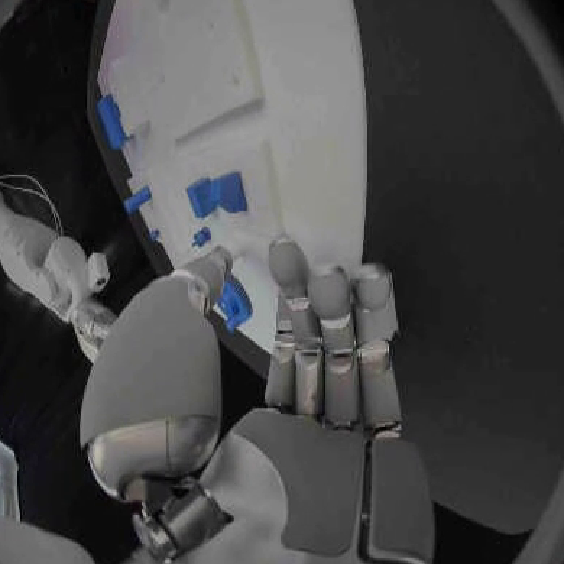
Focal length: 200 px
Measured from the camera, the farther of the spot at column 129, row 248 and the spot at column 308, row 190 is the spot at column 129, row 248.
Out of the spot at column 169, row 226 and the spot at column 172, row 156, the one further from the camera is the spot at column 169, row 226.
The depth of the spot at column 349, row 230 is 101 millimetres.
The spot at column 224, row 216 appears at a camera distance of 152 millimetres.
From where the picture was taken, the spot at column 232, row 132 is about 111 millimetres away.
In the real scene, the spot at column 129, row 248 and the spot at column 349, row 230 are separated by 1059 millimetres, point to point.
